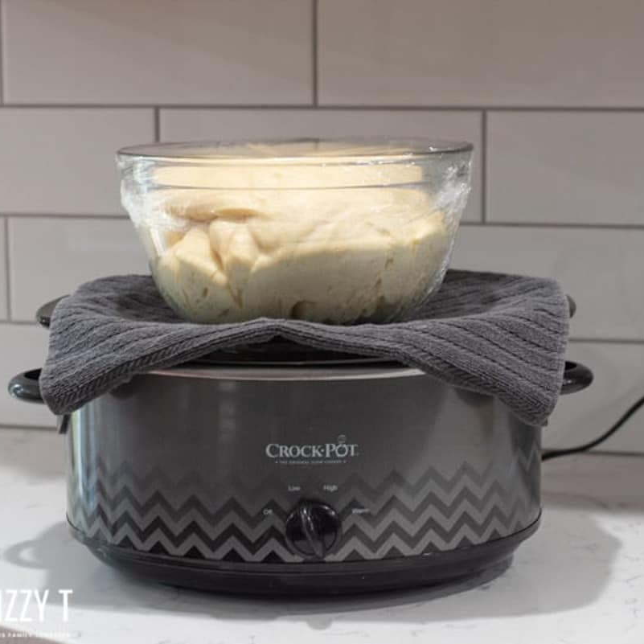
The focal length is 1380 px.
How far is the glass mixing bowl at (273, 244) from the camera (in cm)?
88.6
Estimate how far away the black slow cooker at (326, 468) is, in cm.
84.2
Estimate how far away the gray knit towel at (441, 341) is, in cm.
84.0
